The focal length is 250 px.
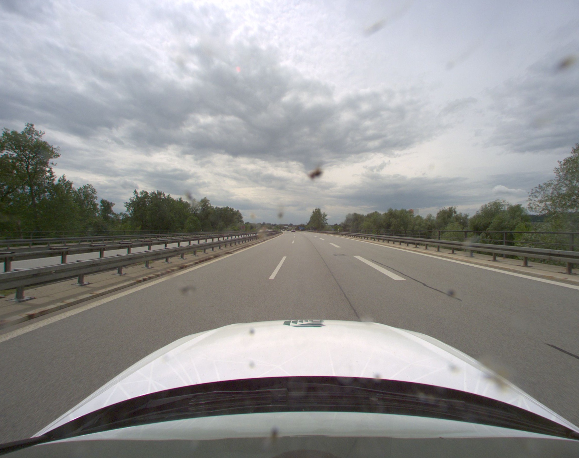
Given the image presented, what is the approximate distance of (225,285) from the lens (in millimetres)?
6896

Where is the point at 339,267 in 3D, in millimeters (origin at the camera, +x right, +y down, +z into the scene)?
(1952, 1454, 9456)

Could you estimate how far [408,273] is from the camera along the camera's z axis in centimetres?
777

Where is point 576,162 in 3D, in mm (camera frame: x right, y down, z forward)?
(11131, -2518, 9006)

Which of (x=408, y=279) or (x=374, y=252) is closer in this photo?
(x=408, y=279)

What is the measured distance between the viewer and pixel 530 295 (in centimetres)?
486

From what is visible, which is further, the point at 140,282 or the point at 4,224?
the point at 4,224

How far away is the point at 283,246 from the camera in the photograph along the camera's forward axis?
72.2ft

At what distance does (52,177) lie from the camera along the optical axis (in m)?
43.5

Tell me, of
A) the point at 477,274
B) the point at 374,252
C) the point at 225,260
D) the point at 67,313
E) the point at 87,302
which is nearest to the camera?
the point at 67,313

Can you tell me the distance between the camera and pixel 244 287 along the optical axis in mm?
6545

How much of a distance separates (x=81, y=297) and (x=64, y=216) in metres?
49.6

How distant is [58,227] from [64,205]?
155 inches

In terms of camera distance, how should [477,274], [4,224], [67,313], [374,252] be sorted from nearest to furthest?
1. [67,313]
2. [477,274]
3. [374,252]
4. [4,224]

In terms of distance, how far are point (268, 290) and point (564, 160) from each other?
44.5 ft

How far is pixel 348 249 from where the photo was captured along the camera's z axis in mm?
16993

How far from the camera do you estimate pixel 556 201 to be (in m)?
8.93

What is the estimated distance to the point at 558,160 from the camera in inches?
351

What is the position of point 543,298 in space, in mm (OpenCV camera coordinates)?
(5032, 1347, 4663)

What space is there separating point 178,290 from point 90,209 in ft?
242

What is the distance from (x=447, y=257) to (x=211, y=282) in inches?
400

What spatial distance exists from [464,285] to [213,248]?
13645 millimetres

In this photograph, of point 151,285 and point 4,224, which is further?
point 4,224
